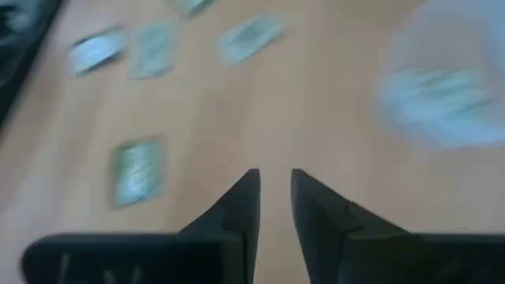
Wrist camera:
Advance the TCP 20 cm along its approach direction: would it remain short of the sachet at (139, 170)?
No

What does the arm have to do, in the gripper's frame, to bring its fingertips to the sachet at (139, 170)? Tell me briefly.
Shift 10.6 cm left, 4.2 cm down and 9.4 cm forward.

